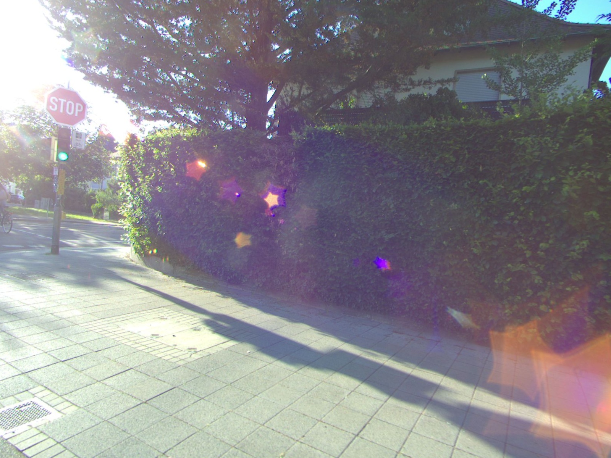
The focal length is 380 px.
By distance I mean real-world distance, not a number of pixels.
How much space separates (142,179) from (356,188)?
17.8 feet

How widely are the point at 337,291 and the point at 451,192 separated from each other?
2.25 metres

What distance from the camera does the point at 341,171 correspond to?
5.77 metres

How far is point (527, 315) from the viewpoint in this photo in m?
4.58

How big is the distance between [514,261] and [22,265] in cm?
901

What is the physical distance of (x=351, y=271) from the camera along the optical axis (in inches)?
228

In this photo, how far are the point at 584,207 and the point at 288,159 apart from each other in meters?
4.10

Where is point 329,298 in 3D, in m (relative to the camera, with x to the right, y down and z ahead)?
(0.40, 1.08, 6.10)

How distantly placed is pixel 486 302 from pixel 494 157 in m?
1.82

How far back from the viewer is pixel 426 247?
5191 mm

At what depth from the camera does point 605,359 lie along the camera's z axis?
424 cm

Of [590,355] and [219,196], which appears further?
[219,196]

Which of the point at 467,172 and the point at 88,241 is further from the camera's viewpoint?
the point at 88,241

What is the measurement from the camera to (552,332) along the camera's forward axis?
14.7 ft

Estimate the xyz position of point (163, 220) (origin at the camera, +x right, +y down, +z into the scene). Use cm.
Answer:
(-302, -16, 805)

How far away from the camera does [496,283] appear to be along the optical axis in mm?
4770

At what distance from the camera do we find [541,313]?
179 inches

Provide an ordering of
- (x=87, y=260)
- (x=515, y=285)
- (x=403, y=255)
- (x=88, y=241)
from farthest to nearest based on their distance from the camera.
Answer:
(x=88, y=241), (x=87, y=260), (x=403, y=255), (x=515, y=285)

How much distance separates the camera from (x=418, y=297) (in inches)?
210

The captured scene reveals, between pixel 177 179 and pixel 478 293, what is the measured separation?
5685 millimetres

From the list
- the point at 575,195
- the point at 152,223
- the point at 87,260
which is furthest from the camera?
the point at 87,260

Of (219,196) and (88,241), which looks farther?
(88,241)

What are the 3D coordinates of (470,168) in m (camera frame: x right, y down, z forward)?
(2.12, -0.75, 4.84)
